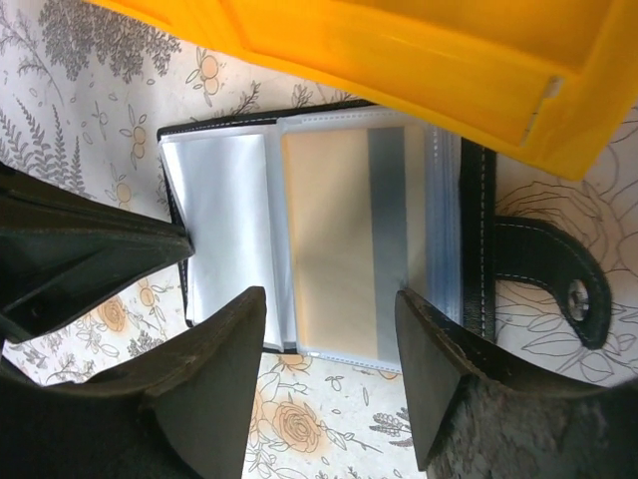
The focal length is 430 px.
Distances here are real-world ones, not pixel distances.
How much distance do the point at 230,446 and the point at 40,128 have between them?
0.877 ft

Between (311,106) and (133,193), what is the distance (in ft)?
0.416

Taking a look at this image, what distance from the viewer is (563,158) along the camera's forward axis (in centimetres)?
9.5

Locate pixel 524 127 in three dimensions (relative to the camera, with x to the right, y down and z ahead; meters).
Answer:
(0.047, -0.026, 0.098)

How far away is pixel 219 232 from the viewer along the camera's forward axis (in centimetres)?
20.2

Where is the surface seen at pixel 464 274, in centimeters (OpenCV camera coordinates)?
(4.9, 1.2, 14.3)

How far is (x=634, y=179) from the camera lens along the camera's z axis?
118 mm

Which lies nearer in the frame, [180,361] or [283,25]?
[180,361]

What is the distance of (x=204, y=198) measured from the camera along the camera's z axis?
20.0 centimetres

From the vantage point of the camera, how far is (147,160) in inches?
9.03

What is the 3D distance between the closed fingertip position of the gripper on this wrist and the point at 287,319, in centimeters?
4.1

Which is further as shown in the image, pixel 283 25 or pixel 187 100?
pixel 187 100

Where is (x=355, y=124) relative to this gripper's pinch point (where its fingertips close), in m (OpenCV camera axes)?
(0.009, -0.060, 0.001)

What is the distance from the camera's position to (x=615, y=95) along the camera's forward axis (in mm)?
76

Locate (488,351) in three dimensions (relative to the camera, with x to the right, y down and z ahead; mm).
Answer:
(35, 23, 88)

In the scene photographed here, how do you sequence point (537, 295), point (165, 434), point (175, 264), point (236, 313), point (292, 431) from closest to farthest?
1. point (165, 434)
2. point (236, 313)
3. point (537, 295)
4. point (292, 431)
5. point (175, 264)

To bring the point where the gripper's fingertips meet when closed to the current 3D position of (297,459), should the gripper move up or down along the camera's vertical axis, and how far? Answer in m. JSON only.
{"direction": "down", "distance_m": 0.090}

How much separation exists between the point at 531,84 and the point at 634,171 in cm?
5.3

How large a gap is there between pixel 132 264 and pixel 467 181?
0.508 ft

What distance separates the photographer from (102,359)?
299mm

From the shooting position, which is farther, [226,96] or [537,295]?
[226,96]

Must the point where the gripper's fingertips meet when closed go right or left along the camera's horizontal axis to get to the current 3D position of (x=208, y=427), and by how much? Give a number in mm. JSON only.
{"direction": "left", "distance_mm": 25}

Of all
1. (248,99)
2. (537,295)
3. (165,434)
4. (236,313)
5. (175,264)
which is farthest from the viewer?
(175,264)

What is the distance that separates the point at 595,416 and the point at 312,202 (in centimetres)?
13.3

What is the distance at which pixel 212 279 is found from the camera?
0.211 m

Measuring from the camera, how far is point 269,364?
0.211 meters

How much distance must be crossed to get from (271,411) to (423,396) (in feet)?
0.437
